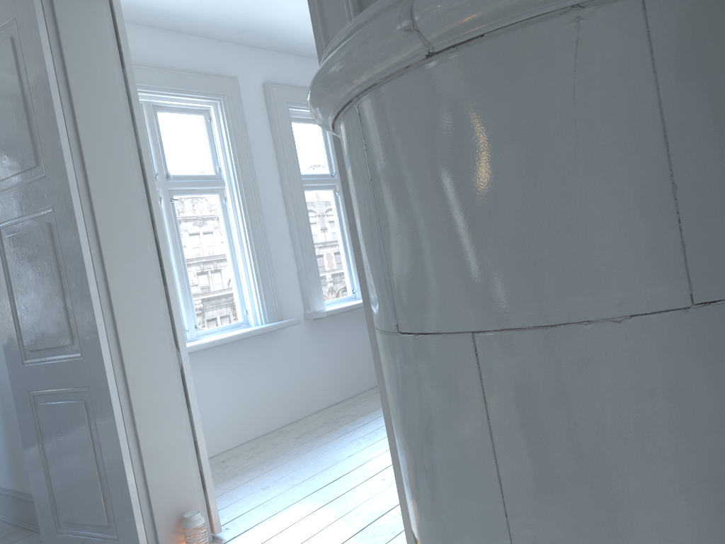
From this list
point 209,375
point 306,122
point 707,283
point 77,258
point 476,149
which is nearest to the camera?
point 707,283

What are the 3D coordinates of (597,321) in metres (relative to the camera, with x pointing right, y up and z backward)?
(0.24, -0.04, -0.65)

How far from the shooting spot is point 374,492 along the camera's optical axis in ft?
9.51

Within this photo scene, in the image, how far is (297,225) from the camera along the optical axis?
479 centimetres

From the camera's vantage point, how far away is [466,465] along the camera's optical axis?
759 millimetres

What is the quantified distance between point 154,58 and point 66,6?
1.67m

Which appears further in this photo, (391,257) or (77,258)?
(77,258)

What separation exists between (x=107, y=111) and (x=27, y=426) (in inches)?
54.7

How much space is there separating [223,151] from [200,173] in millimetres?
237

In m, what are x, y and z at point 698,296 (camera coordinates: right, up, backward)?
(0.33, -0.01, -0.62)

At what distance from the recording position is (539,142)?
65cm

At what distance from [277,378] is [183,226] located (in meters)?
1.27

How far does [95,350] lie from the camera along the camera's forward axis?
2414mm

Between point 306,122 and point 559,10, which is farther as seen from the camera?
point 306,122

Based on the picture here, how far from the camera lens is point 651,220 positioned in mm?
624

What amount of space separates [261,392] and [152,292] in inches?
77.7

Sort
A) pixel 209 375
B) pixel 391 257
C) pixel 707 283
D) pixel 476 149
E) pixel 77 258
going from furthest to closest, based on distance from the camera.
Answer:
pixel 209 375 > pixel 77 258 > pixel 391 257 > pixel 476 149 > pixel 707 283

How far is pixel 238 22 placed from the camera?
14.0 ft

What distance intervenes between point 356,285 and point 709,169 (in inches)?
188

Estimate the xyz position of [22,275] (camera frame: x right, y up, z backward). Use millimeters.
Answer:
(-1410, 35, -2601)

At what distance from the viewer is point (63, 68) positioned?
2432 mm

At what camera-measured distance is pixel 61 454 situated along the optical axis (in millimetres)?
2611

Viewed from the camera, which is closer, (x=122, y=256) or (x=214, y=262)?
(x=122, y=256)
